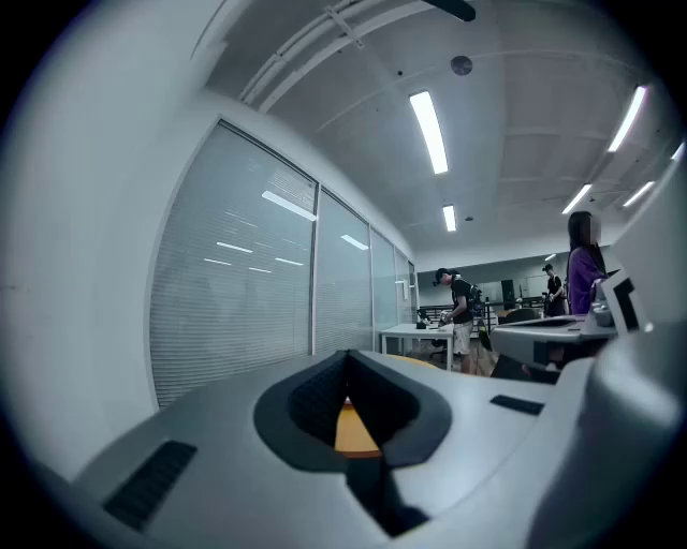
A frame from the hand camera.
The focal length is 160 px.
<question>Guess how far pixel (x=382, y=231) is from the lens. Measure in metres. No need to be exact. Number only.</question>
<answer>2.9</answer>
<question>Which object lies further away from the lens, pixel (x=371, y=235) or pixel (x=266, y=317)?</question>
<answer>pixel (x=371, y=235)</answer>
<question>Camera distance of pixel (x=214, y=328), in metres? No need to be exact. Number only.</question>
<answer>0.7</answer>
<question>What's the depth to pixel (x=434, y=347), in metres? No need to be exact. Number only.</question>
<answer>3.5</answer>
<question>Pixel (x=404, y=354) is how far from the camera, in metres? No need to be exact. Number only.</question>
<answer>2.9</answer>
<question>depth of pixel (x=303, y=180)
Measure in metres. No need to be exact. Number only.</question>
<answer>1.4</answer>
